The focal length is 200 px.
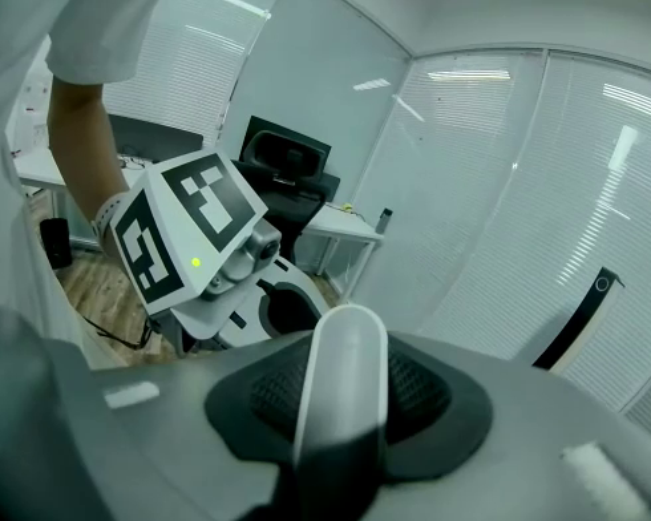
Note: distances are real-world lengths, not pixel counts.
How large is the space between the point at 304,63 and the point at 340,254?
1644 mm

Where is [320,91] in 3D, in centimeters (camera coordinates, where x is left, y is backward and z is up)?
(6.6, -115.0, 120.9)

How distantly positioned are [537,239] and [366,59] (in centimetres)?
172.7

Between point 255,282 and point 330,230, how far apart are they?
1080 millimetres

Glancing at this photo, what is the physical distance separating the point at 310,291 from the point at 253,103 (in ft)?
4.673

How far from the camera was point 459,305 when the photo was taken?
1005 mm

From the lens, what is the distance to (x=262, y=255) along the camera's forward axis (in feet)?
0.495

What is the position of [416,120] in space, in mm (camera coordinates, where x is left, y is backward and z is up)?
(-683, -1208, 1067)

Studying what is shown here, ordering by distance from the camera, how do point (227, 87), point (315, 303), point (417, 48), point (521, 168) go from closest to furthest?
point (315, 303)
point (521, 168)
point (227, 87)
point (417, 48)

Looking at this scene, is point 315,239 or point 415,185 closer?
point 415,185

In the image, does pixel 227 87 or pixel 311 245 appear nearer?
pixel 227 87

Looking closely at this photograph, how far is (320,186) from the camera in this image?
0.882m

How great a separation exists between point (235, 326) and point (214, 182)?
0.316ft

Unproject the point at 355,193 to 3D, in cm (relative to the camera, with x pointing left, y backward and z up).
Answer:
(-27.4, -179.0, 62.7)

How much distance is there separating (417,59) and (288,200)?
177.9 centimetres

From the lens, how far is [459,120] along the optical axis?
93.6cm

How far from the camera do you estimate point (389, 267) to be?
1448mm

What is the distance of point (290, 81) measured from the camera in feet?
3.412

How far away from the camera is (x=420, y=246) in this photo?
1.232m

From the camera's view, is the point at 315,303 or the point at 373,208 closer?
the point at 315,303

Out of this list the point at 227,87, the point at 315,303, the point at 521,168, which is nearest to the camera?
the point at 315,303

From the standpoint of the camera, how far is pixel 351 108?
1.312 meters

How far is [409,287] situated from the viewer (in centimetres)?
129.9
